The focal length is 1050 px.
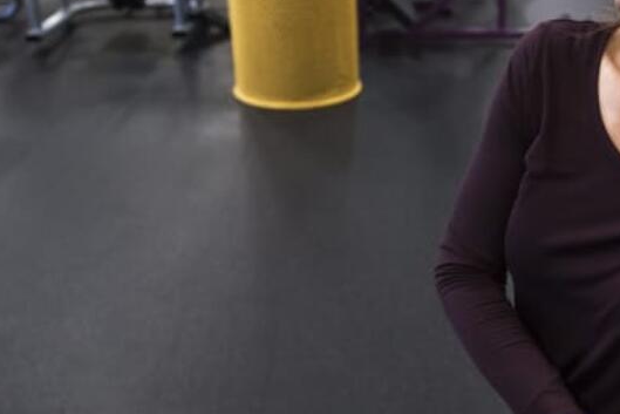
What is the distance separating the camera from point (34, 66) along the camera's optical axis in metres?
5.08

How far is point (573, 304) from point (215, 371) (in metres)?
1.55

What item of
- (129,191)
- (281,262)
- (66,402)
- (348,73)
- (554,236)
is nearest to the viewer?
(554,236)

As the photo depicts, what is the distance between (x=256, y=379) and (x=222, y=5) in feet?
13.8

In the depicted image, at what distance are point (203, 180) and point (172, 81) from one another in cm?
128

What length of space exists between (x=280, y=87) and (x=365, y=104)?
0.35 m

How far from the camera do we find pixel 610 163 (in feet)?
3.16

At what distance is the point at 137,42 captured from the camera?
5471mm

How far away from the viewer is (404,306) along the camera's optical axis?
8.83ft

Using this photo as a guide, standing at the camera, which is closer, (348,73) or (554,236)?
(554,236)

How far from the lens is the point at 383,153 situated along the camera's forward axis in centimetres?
378

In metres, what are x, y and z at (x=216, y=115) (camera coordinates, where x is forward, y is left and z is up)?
(4.30, 0.37, 0.37)

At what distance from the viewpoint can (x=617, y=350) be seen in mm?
979

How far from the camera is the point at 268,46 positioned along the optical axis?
13.9 feet

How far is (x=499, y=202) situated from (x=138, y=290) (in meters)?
1.92

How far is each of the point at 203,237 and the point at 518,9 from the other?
131 inches

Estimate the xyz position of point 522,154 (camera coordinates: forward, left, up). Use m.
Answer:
(1.05, -0.21, 0.05)

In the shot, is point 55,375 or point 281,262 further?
point 281,262

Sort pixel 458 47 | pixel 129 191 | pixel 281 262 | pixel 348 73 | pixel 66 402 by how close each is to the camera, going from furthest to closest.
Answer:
pixel 458 47 → pixel 348 73 → pixel 129 191 → pixel 281 262 → pixel 66 402

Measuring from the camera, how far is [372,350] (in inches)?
98.3

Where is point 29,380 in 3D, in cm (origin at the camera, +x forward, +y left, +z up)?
(247, 61, -39)

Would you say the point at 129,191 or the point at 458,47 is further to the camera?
the point at 458,47

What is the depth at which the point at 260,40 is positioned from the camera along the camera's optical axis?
4.25m
